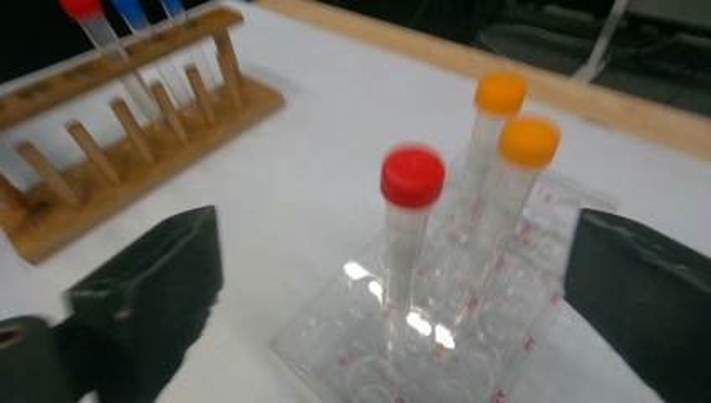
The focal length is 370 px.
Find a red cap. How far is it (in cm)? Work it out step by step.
Pixel: (413, 167)
Edge pixels: (381, 176), (443, 176)
Size in the image = 443 - 381 = 62 px
Real size ~ 2.0 cm
Distance = focal length * real size / size in the image = 370 * 2.0 / 62 = 11.9 cm
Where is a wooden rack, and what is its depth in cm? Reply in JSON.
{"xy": [51, 214], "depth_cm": 26.7}
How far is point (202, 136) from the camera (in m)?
0.32
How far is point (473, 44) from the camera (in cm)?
167.0
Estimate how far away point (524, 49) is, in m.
1.62
